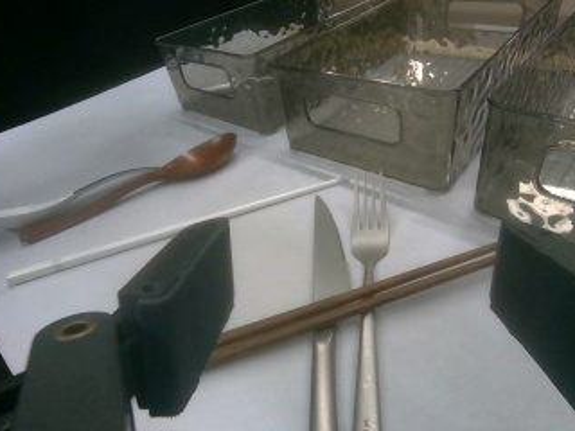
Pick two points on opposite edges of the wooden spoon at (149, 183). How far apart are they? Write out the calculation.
Real span: about 17.3 cm
Edges: (27, 242), (233, 144)
Span in the image = sqrt((233 - 27)^2 + (242 - 144)^2) = 228 px
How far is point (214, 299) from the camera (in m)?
0.087
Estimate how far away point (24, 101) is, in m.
0.572
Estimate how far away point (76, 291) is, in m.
0.249
